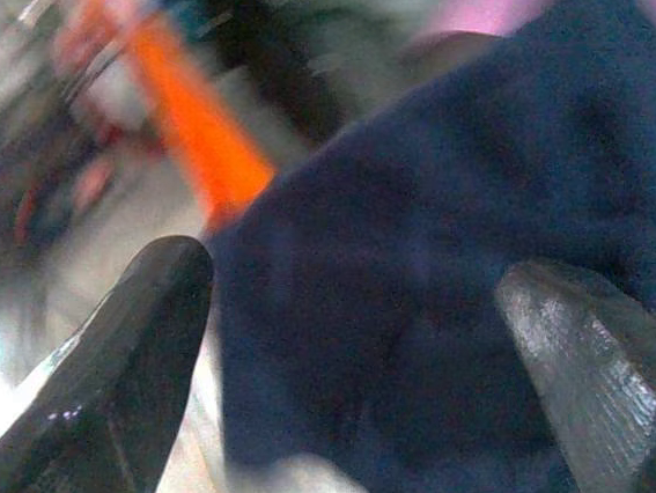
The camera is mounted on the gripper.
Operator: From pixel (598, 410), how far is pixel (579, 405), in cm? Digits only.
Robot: 0.6
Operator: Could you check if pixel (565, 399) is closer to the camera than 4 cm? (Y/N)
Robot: N
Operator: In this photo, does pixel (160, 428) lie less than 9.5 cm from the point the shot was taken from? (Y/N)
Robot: Y
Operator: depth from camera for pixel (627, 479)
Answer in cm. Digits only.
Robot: 6.4
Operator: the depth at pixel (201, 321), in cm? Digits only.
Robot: 9.6
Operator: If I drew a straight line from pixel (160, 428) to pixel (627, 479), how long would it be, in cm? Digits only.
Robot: 6.9
